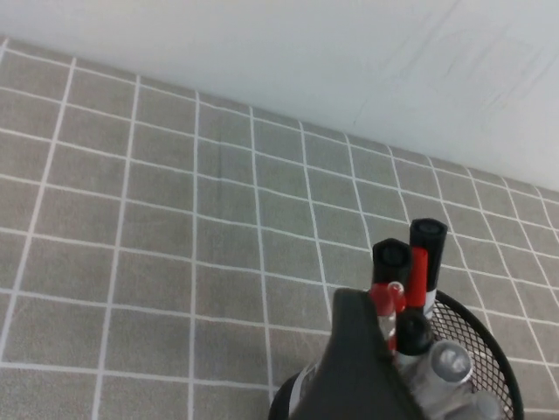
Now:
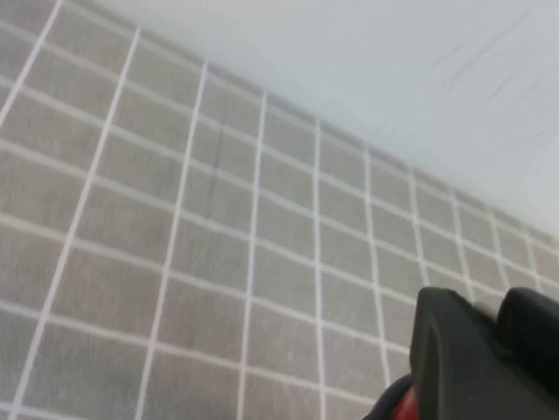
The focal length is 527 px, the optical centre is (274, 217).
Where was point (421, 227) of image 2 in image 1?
[404, 196]
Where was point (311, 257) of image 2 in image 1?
[310, 235]
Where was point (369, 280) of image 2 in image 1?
[363, 246]
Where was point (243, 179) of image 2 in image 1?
[243, 183]
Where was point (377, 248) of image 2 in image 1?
[367, 219]
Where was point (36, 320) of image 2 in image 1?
[104, 309]
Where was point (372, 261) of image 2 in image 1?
[364, 230]
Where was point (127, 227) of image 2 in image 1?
[158, 234]
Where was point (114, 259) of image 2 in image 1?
[153, 258]
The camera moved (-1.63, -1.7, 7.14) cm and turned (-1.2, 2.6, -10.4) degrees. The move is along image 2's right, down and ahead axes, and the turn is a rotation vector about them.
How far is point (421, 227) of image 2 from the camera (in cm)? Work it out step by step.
Match in image 1: (404, 196)
Lens distortion: small
Corrected for the turn = (404, 196) rotated by (1.2, -2.6, 10.4) degrees = (382, 207)
Disparity in x = 382 - 421 = -39 px
Pixels from centre = 382 - 274 = 108 px
Depth = (focal length * move right - pixels from centre * move ahead) / disparity = (527 * (-1.63) - 108 * 7.14) / (-39) = (-859.01 - 771.12) / (-39) = -1630.13 / (-39) = 41.8 cm
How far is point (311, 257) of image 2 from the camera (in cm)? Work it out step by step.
Match in image 1: (310, 235)
Lens distortion: small
Corrected for the turn = (310, 235) rotated by (1.2, -2.6, 10.4) degrees = (283, 228)
Disparity in y = 228 - 257 = -29 px
Pixels from centre = 228 - 217 = 11 px
Depth = (focal length * move down - pixels from centre * move ahead) / disparity = (527 * (-1.7) - 11 * 7.14) / (-29) = (-895.9 - 78.54) / (-29) = -974.44 / (-29) = 33.6 cm
